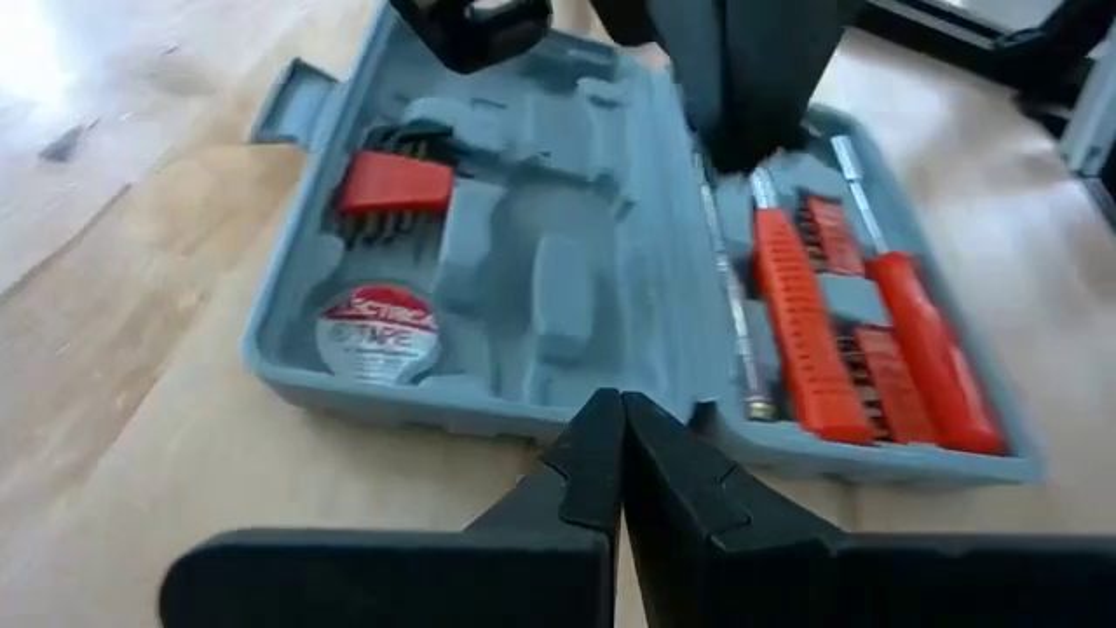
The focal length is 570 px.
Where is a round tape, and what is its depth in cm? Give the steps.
Pixel: (377, 327)
Edges: (316, 334), (436, 334)
Size in the image = 436 - 316 = 120 px
True size ≈ 3.4 cm
Depth = focal length × true size / size in the image = 570 × 3.4 / 120 = 16.1 cm
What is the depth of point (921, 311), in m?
0.204
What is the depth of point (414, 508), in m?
0.149
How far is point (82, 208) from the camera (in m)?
0.173
